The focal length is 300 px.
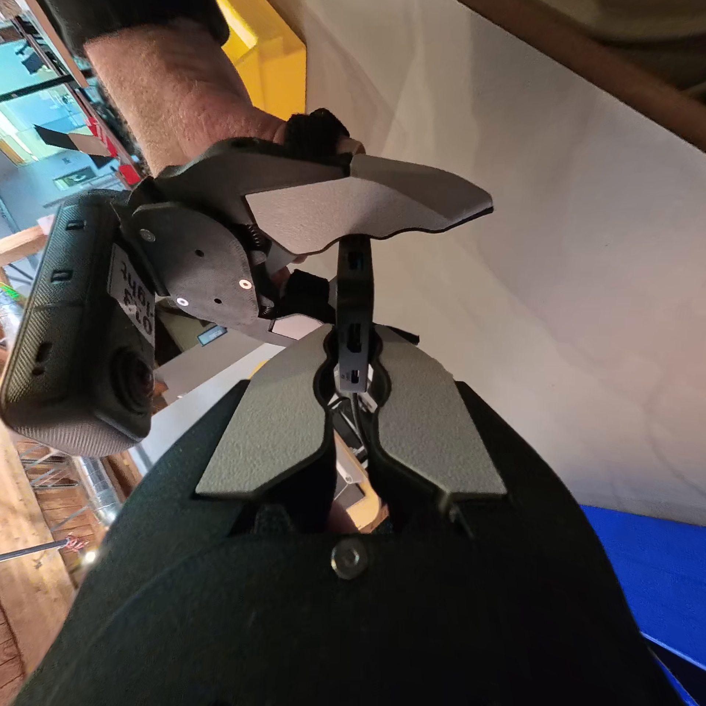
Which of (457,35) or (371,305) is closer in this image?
(371,305)

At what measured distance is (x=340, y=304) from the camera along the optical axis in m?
0.103

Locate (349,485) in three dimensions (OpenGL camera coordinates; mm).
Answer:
(-5, -220, -490)

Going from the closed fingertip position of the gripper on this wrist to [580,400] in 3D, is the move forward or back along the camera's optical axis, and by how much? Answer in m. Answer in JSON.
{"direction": "forward", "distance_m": 0.101}

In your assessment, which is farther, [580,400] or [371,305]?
[580,400]

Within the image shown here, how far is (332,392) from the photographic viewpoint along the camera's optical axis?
109 millimetres

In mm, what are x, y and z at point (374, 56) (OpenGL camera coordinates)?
(16, 211, -211)

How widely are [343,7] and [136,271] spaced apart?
0.777 ft

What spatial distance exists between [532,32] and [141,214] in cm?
20.1

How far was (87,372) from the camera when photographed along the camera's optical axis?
8.8 centimetres

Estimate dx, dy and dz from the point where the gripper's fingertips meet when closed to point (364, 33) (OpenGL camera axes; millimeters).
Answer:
(8, 213, -64)

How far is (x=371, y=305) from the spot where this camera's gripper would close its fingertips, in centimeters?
4.0

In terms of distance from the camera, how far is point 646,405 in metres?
0.202

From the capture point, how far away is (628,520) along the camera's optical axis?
0.267m

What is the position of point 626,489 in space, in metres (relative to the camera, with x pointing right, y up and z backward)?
(0.241, -0.121, -0.262)

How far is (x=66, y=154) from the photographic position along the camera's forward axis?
450.5cm

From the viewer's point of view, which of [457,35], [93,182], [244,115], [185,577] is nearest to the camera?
[185,577]

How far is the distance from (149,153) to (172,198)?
0.056m

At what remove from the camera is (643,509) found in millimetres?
259

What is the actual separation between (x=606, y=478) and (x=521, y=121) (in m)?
0.301

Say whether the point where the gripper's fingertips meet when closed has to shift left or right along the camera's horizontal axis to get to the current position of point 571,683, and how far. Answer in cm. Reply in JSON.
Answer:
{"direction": "right", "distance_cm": 2.7}

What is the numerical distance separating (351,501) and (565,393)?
37.2 cm

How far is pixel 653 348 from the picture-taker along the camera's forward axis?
178mm

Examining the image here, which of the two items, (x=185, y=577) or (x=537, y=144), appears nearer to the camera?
(x=185, y=577)

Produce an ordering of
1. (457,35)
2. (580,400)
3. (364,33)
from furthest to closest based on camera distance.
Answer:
(580,400), (364,33), (457,35)

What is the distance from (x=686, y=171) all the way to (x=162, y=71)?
0.757 feet

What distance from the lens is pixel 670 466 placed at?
0.215 m
